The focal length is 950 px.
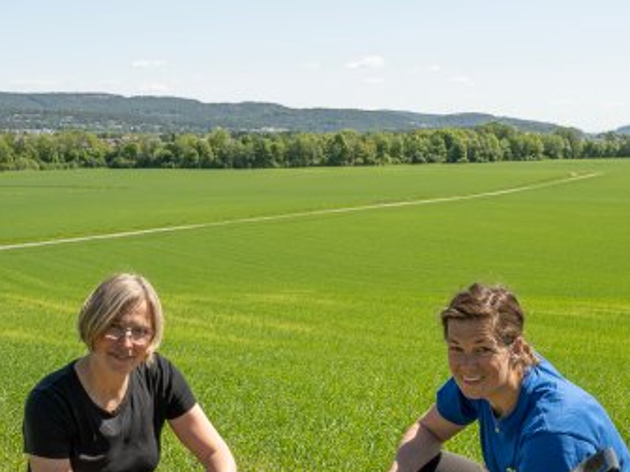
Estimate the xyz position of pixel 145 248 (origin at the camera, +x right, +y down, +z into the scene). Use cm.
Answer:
(-957, 72, 5327)

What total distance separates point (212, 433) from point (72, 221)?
2580 inches

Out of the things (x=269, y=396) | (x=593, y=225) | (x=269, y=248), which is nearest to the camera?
(x=269, y=396)

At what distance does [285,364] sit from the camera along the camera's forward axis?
747 inches

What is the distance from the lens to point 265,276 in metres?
42.0

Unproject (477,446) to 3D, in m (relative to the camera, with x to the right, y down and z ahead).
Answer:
(1.83, 2.39, 10.59)

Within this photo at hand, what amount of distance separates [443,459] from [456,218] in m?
66.0

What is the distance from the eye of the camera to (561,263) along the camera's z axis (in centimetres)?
4657

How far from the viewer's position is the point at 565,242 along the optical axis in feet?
183

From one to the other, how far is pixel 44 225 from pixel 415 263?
30497 mm

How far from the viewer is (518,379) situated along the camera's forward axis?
426 centimetres

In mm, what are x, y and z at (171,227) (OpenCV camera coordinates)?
(-9905, -528, 65373)

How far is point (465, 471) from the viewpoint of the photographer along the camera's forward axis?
15.9ft

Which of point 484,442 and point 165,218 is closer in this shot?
point 484,442

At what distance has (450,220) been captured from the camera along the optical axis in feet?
226

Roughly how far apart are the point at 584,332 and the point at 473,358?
23.2m

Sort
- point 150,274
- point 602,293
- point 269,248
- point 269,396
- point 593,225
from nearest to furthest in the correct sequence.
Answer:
point 269,396, point 602,293, point 150,274, point 269,248, point 593,225

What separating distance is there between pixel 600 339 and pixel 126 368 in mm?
21903

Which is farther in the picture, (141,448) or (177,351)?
(177,351)

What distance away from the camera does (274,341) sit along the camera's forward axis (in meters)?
24.4

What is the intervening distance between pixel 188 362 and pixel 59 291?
19.9 meters

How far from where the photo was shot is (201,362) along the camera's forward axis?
1913 cm

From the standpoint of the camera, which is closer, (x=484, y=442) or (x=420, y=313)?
(x=484, y=442)
